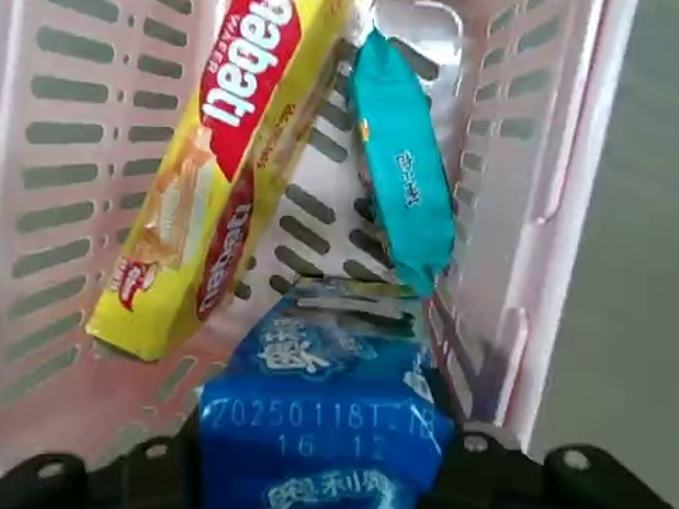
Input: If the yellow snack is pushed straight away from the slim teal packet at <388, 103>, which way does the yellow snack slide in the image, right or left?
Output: Left.
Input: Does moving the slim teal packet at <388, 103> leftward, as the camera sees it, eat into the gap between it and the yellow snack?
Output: Yes.
